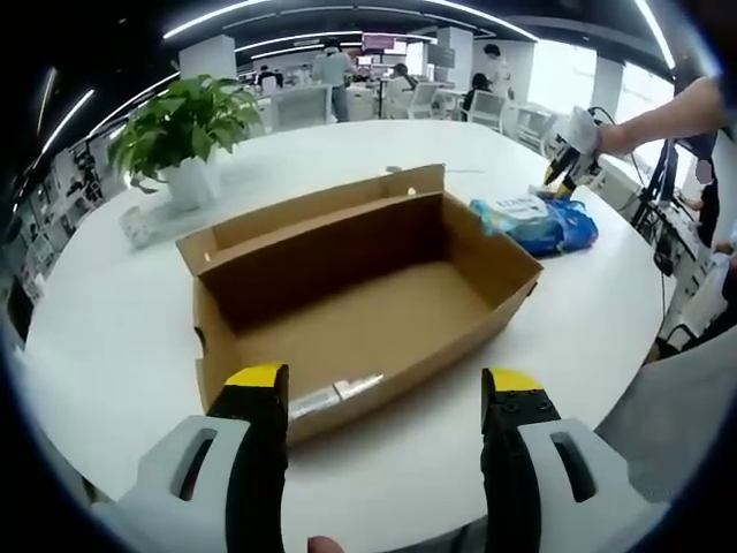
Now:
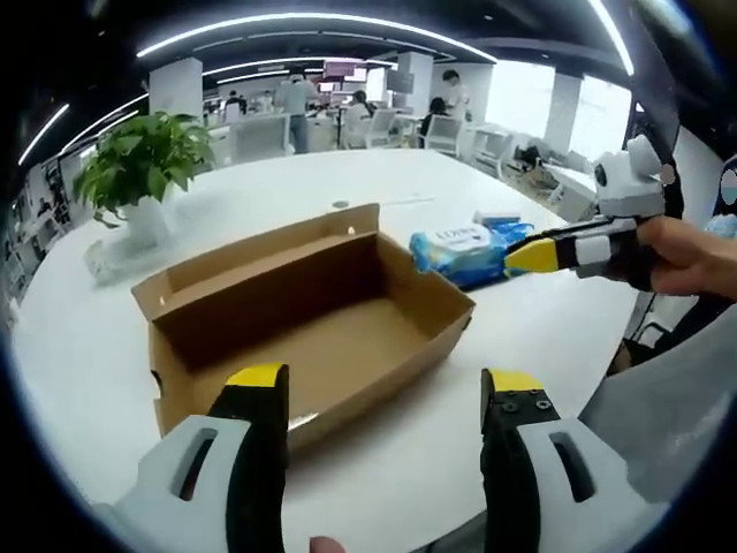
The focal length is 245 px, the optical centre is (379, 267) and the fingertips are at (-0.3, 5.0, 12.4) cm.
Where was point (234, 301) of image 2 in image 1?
[285, 258]
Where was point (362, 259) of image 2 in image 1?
[423, 220]
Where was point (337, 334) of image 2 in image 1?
[394, 298]
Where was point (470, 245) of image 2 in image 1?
[530, 215]
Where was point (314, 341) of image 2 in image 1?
[370, 303]
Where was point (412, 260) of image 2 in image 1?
[480, 222]
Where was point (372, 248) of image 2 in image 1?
[436, 208]
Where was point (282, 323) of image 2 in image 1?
[334, 284]
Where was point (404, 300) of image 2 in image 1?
[467, 263]
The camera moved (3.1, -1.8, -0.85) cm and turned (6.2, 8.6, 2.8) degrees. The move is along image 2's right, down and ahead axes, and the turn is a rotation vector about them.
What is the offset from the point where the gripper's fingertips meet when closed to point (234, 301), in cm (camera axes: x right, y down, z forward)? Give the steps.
In image 1: (285, 258)
Lens distortion: too large to triangulate
Depth ≈ 22.3 cm
Right of the camera ≈ -15.2 cm
Down from the camera ≈ 3.5 cm
Offset = (right, down, depth) - fingertips = (-15.2, 3.5, 22.3) - (-0.3, 5.0, 12.4) = (-14.9, -1.5, 9.9) cm
If I closed now, would that point be between the fingertips? no
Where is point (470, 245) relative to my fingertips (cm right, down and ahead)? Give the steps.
In image 1: (530, 215)
Lens distortion: too large to triangulate
Depth ≈ 33.8 cm
Right of the camera ≈ 13.3 cm
Down from the camera ≈ -3.1 cm
Offset = (right, down, depth) - fingertips = (13.3, -3.1, 33.8) - (-0.3, 5.0, 12.4) = (13.6, -8.1, 21.4) cm
If I closed now, would that point be between the fingertips? no
